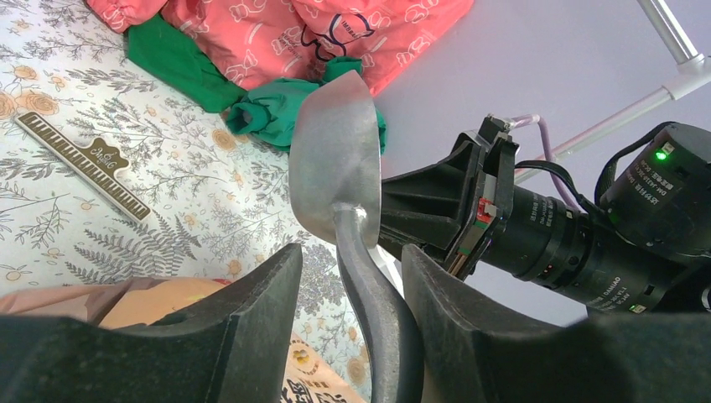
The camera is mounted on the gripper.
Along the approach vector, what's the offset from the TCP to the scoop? Looks like 3.4 centimeters.
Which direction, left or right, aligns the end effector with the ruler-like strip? I'd say left.
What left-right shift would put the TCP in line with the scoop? From here, 0.8 centimeters left.
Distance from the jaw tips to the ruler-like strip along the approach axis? 19.4 centimeters.
